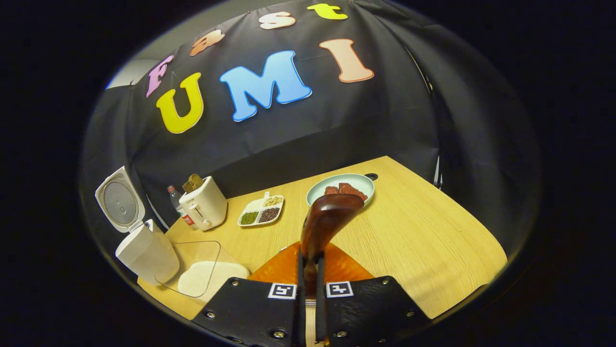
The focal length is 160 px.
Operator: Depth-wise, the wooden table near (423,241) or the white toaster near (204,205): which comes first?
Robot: wooden table
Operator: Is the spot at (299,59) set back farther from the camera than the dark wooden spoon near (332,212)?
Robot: yep
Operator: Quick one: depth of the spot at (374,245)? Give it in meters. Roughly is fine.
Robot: 0.24
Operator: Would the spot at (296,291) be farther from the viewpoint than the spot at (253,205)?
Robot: nope
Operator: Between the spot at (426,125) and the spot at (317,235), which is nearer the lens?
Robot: spot at (317,235)
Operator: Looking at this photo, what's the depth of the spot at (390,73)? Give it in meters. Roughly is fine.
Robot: 0.44
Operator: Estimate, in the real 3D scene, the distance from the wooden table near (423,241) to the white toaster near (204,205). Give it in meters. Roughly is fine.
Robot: 0.61
